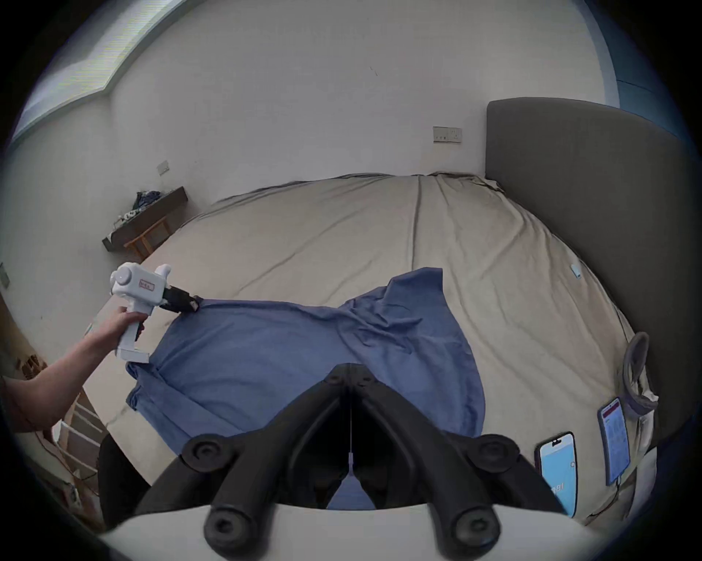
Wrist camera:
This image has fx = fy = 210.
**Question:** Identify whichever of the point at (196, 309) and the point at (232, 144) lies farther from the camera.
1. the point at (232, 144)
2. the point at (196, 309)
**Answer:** 1

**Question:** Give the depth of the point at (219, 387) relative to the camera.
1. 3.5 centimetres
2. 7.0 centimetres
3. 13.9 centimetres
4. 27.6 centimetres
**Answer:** 4

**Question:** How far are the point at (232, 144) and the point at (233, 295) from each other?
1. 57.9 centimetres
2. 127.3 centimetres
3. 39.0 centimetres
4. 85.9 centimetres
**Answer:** 2

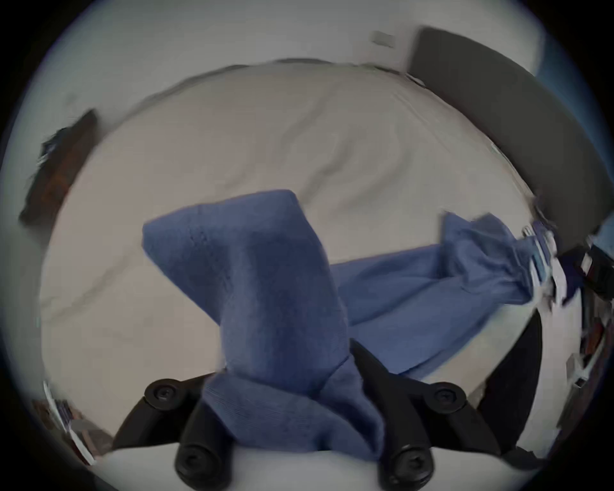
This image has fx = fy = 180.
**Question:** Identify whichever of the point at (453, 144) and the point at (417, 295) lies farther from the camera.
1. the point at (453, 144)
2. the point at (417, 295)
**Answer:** 1

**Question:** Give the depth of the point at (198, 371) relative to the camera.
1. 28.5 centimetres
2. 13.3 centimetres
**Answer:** 2

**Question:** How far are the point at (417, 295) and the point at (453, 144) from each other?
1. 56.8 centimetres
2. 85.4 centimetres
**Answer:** 1

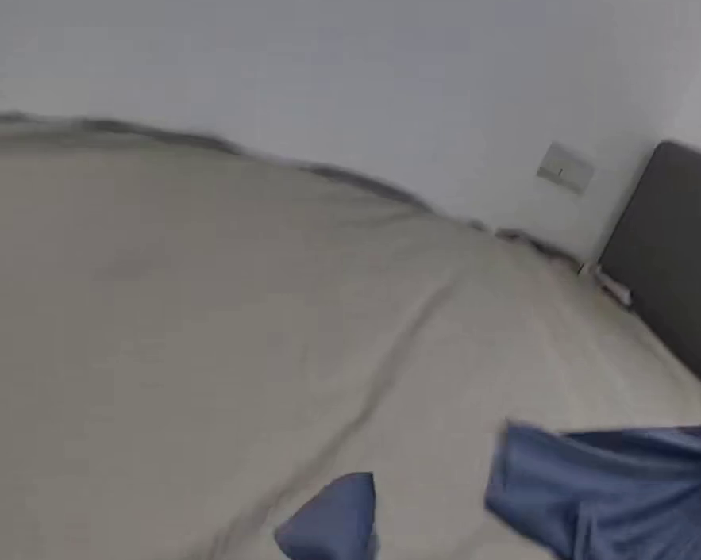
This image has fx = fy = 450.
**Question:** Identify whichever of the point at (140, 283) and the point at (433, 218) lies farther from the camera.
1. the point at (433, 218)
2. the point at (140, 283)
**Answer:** 1

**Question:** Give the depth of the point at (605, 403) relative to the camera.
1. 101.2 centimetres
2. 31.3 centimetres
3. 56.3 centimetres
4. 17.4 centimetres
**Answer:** 3

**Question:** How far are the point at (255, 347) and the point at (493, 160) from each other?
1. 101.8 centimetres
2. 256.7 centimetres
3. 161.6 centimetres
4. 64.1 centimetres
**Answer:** 1

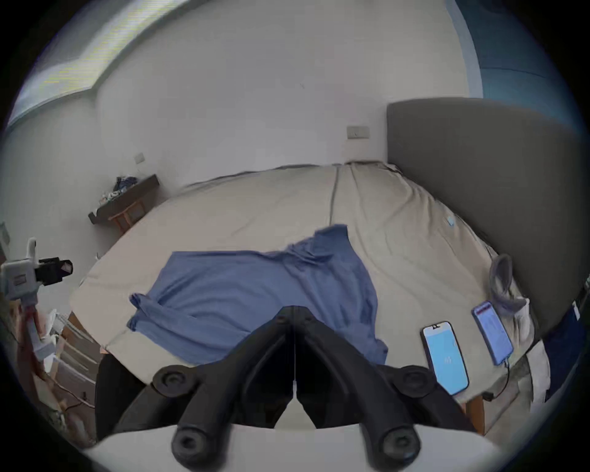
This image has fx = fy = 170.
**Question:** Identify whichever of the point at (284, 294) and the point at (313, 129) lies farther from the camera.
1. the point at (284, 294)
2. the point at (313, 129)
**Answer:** 2

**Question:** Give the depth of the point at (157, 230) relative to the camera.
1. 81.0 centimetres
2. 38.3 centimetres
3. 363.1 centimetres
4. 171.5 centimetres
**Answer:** 1

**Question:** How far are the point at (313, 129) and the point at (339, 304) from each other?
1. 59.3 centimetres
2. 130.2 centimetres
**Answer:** 2

